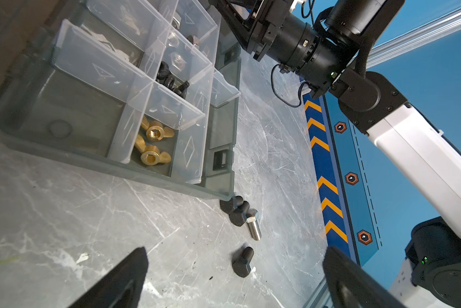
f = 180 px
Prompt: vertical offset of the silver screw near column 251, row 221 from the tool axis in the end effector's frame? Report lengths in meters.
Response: 0.147 meters down

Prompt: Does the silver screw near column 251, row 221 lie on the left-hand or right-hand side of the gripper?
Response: right

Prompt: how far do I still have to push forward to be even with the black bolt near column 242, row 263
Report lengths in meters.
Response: 0.111 meters

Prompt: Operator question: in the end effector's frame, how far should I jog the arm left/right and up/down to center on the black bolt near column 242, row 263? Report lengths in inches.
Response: 0.4 inches right, then 6.7 inches down

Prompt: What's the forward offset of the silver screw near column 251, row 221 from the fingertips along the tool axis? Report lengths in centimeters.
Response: 16.5 centimeters

